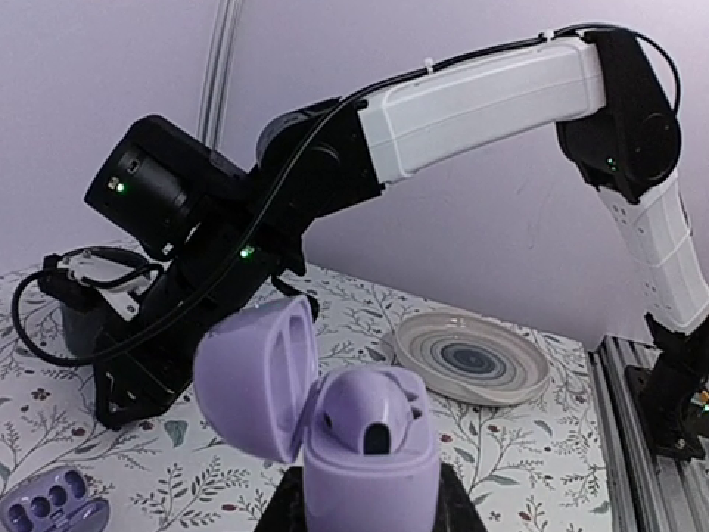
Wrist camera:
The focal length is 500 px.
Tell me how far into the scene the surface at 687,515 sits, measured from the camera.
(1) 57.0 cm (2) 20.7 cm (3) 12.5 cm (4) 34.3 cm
4
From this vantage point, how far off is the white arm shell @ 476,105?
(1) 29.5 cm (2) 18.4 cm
1
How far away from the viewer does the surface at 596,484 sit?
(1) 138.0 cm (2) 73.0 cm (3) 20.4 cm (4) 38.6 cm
4
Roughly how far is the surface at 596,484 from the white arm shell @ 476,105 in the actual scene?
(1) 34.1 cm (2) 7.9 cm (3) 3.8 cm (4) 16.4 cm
1
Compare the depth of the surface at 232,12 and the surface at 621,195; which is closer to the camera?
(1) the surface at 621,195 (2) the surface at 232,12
1
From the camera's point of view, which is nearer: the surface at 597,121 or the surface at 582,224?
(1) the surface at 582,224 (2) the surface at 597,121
2
